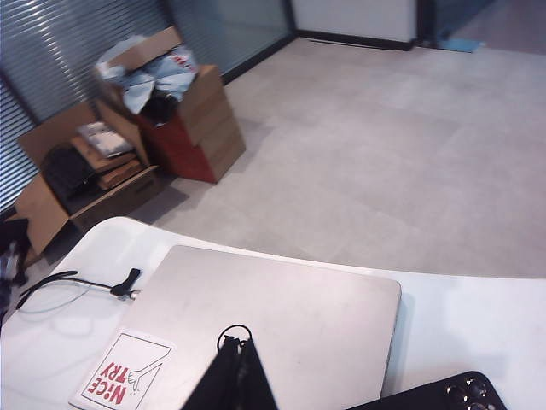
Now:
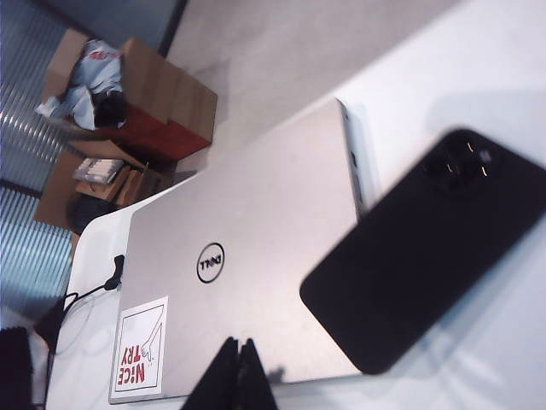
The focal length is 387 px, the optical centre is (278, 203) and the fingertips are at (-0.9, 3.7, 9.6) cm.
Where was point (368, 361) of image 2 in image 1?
out of view
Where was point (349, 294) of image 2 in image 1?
out of view
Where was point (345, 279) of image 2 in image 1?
out of view
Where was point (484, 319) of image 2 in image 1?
out of view
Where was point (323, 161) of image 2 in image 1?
[370, 325]
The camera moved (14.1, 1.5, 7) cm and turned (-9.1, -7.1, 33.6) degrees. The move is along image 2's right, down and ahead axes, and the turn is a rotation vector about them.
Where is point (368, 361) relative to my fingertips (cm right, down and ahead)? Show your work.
Match in image 1: out of view, so can't triangulate
Depth by eye ≈ 23.5 cm
Right of the camera = (x - centre x) × depth / focal length = (368 - 278) × 23.5 / 387 = 5.5 cm
Down from the camera = (y - centre y) × depth / focal length = (361 - 203) × 23.5 / 387 = 9.6 cm
From the fingertips = (right, down, depth) - fingertips = (5.5, 9.6, 23.5) - (-0.9, 3.7, 9.6) = (6.4, 5.9, 13.9) cm
Between the fingers? no
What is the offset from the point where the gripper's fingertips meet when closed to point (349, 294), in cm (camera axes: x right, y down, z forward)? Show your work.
Match in image 1: out of view, so can't triangulate
Depth by eye ≈ 25.7 cm
Right of the camera = (x - centre x) × depth / focal length = (349 - 278) × 25.7 / 387 = 4.7 cm
Down from the camera = (y - centre y) × depth / focal length = (294 - 203) × 25.7 / 387 = 6.0 cm
From the fingertips = (right, down, depth) - fingertips = (4.7, 6.0, 25.7) - (-0.9, 3.7, 9.6) = (5.6, 2.3, 16.1) cm
Between the fingers? no
